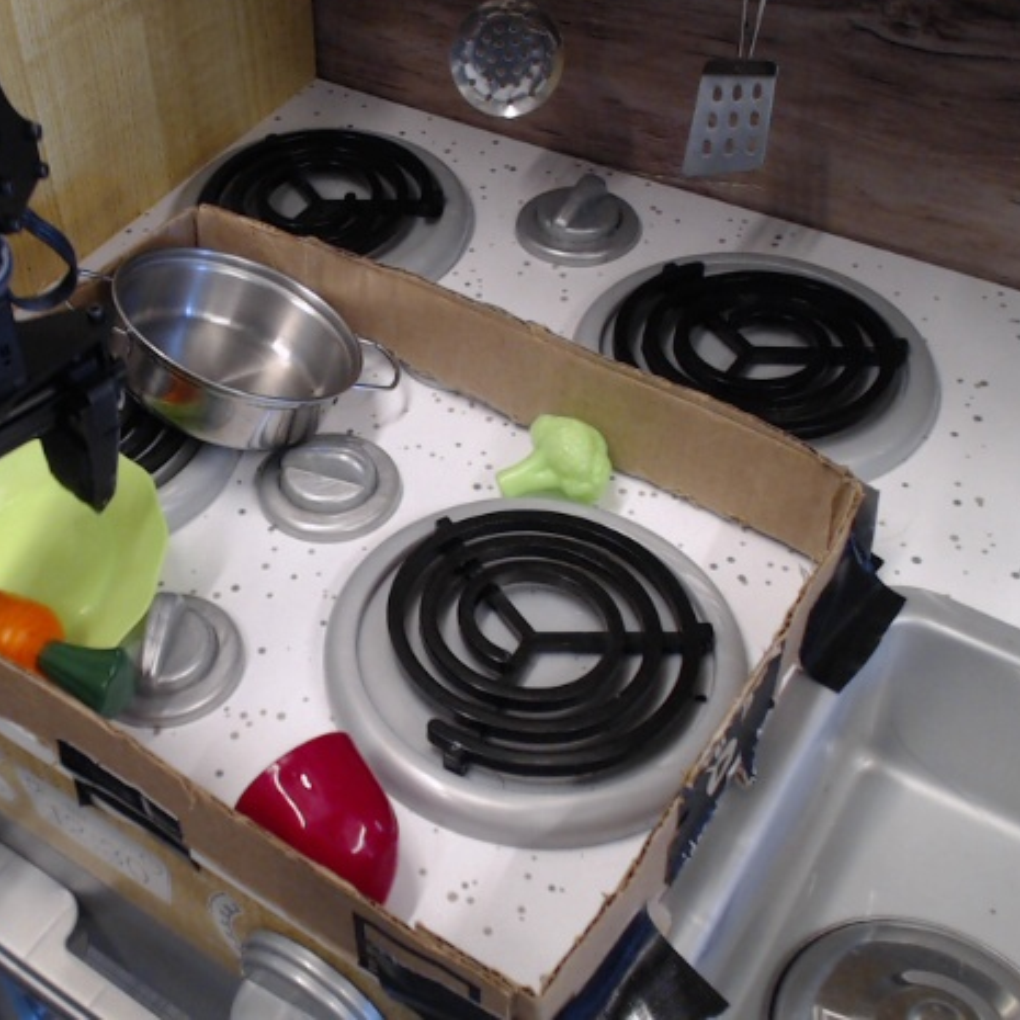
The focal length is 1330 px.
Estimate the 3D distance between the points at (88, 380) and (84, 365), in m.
0.005
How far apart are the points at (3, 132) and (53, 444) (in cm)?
13.1
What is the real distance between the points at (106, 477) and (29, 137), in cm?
12.0
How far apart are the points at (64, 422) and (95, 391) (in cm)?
2.1
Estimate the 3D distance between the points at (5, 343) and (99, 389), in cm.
4.2
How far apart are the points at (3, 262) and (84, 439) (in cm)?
7.9
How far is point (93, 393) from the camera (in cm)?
40.8
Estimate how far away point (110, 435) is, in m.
0.42
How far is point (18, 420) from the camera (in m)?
0.40
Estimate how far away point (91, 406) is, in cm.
40.9
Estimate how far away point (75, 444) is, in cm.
42.7
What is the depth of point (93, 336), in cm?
40.3
